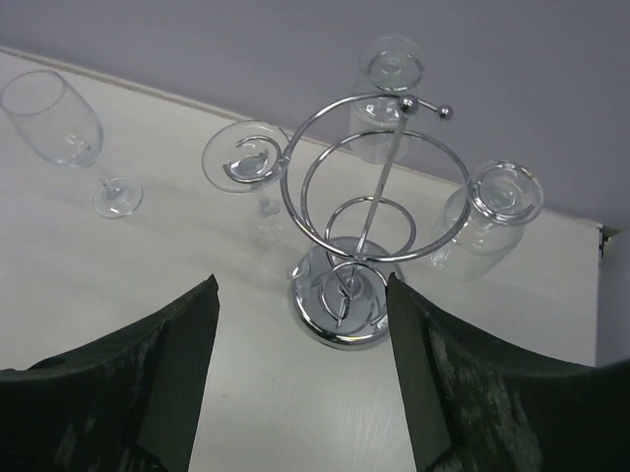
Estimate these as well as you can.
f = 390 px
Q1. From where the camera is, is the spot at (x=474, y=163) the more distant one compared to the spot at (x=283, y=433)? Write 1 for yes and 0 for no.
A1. 1

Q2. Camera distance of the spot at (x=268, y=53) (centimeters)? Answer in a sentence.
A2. The distance between the lens and the spot at (x=268, y=53) is 51.0 centimetres.

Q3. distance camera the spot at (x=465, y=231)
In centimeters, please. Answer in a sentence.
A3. The spot at (x=465, y=231) sits 32.2 centimetres from the camera.

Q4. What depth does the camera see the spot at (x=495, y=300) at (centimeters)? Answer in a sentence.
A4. In camera coordinates, the spot at (x=495, y=300) has a depth of 49.5 centimetres.

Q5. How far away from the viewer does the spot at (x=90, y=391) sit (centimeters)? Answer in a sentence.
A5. The distance from the camera to the spot at (x=90, y=391) comes out to 6.5 centimetres.

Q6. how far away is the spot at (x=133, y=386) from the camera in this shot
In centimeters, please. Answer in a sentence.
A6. The camera is separated from the spot at (x=133, y=386) by 8.0 centimetres.

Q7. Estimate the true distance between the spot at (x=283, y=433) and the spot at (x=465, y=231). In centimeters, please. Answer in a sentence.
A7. Going straight from the spot at (x=283, y=433) to the spot at (x=465, y=231) covers 29.1 centimetres.

